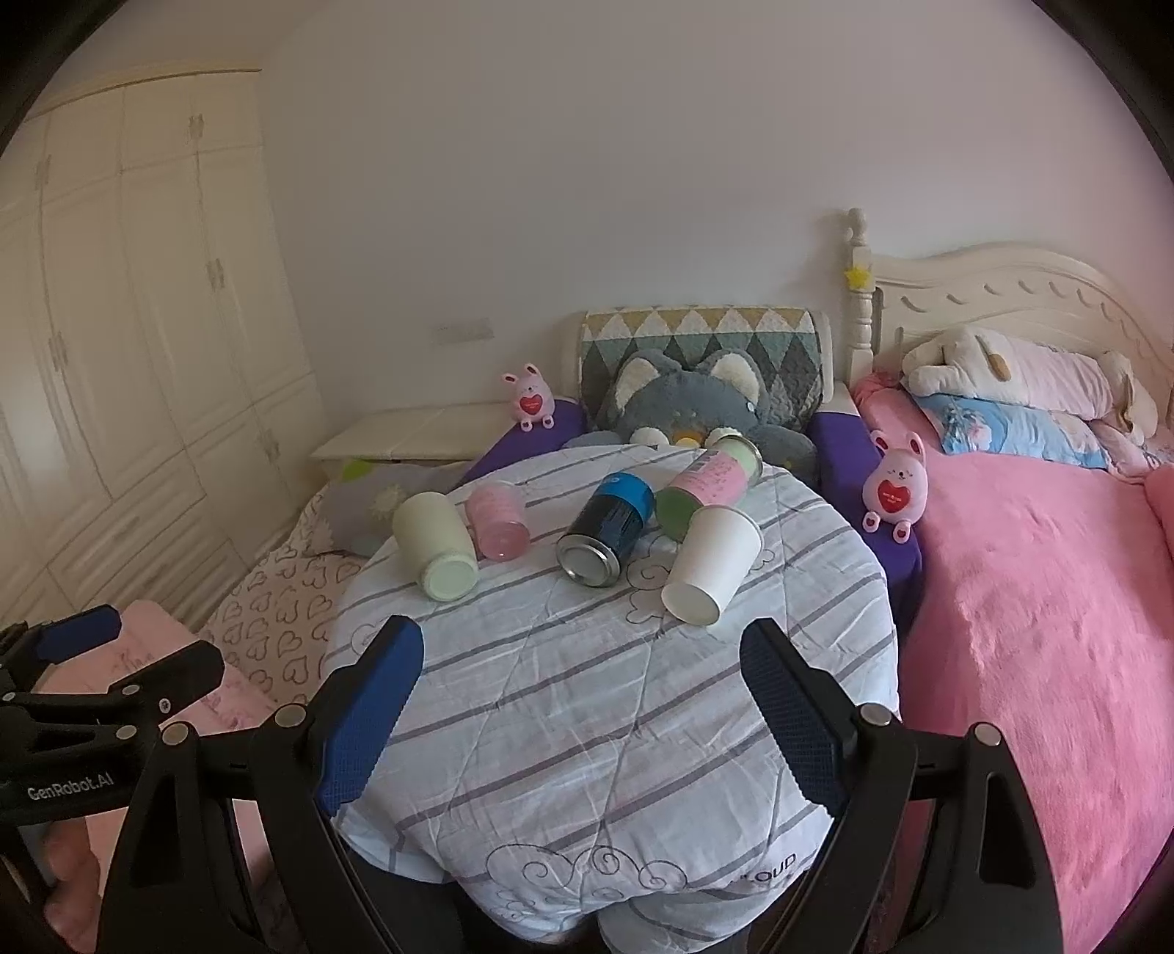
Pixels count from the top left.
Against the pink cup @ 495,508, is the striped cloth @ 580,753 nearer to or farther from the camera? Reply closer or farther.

closer

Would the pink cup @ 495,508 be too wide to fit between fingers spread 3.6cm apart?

yes

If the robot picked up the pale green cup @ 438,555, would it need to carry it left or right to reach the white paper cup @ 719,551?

right

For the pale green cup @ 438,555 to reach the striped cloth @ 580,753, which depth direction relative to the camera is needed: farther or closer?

closer

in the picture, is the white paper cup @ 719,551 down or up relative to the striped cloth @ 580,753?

up

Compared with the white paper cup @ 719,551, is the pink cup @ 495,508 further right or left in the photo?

left

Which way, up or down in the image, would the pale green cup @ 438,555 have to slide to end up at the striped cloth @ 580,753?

down

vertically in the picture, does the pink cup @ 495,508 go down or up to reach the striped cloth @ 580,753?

down

